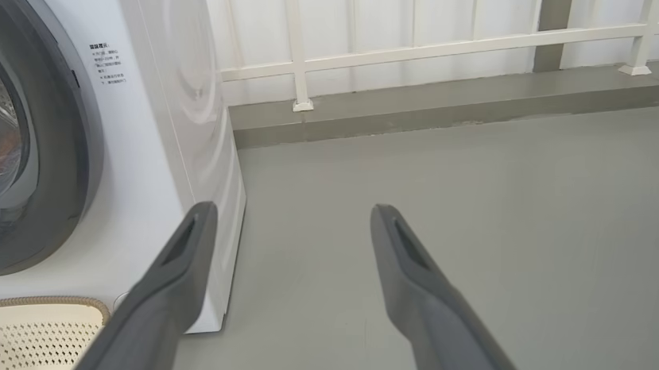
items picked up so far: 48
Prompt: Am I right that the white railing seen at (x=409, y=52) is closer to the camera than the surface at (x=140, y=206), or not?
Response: no

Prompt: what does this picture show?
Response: two grey gripper fingers over a smooth grey floor, with a white front-loading washing machine and a pale basket on the left and a white railing along the back.

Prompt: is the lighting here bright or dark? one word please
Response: bright

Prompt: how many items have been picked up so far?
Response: 48 items so far

